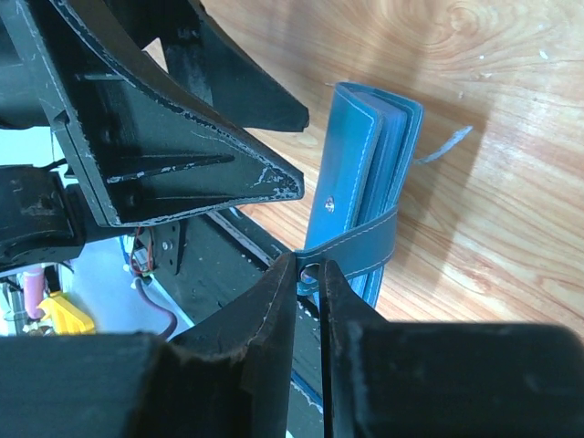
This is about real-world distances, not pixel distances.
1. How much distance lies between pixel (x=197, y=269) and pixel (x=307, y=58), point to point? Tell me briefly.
Roughly 23.2 centimetres in a straight line.
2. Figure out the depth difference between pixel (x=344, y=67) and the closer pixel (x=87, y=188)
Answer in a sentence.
It's 6.2 centimetres deeper.
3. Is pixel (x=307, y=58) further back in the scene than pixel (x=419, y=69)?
Yes.
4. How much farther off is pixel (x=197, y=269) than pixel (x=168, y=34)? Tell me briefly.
Roughly 18.1 centimetres.
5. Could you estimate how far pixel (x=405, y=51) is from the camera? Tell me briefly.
Somewhere near 19.1 centimetres.
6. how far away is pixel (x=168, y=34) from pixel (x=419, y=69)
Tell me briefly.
Straight line: 13.0 centimetres.
